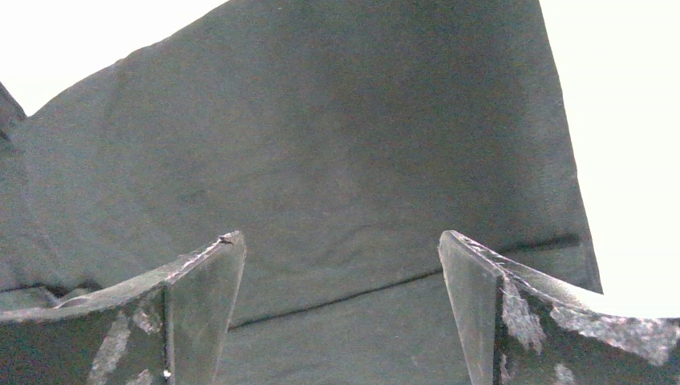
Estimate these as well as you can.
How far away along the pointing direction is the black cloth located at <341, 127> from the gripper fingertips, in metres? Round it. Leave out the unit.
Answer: 0.11
